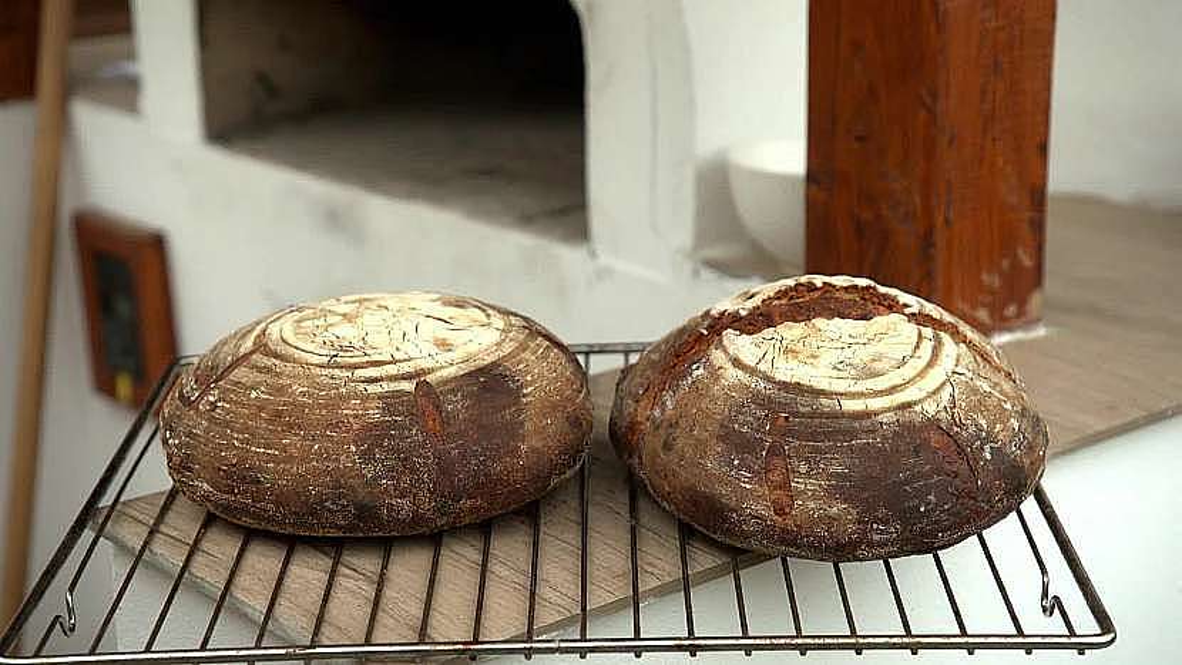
Prompt: Say how far the wooden frame on wall at pixel column 124, row 305 is from the round bread loaf at pixel column 378, row 416.
Options: 0.59 metres | 1.26 metres
Response: 1.26 metres

Prompt: Which one's further back, the wooden frame on wall at pixel column 124, row 305 or the round bread loaf at pixel column 378, row 416?
Options: the round bread loaf | the wooden frame on wall
Response: the wooden frame on wall

Prompt: How far is point column 745, row 71 from point column 1070, row 131?
Options: 0.35 metres | 0.60 metres
Response: 0.35 metres

Prompt: What distance is there between point column 890, row 506 and point column 170, row 135?
Options: 0.87 metres | 1.24 metres
Response: 1.24 metres

Prompt: Need the closer of point column 745, row 71 and point column 170, row 135 to the camera.
Options: point column 170, row 135 | point column 745, row 71
Response: point column 745, row 71

Prompt: Estimate the distance between the camera and point column 890, row 506.
Options: 0.54 metres | 1.07 metres
Response: 1.07 metres

